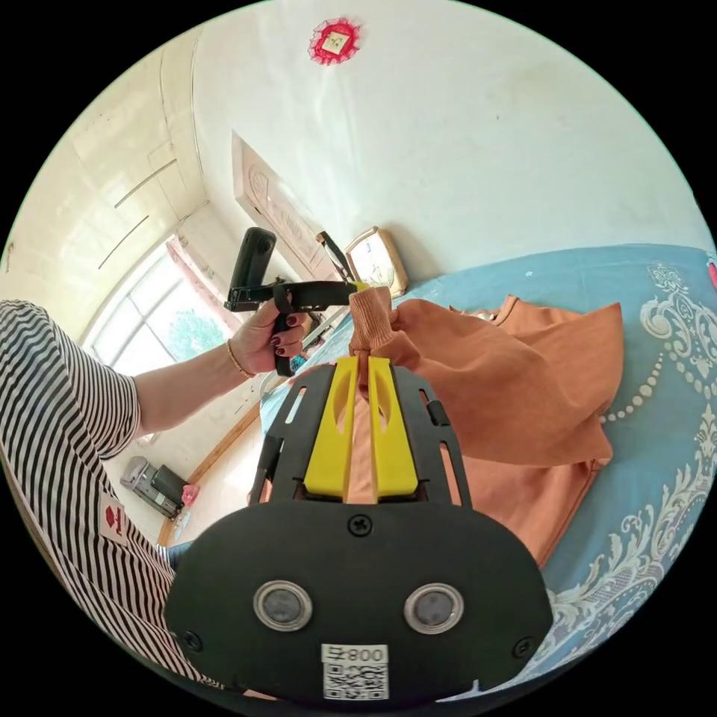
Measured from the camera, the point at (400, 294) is 1.034 m away.
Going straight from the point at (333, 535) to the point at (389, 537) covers 0.014 m.
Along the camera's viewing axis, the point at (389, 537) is 0.041 m out.
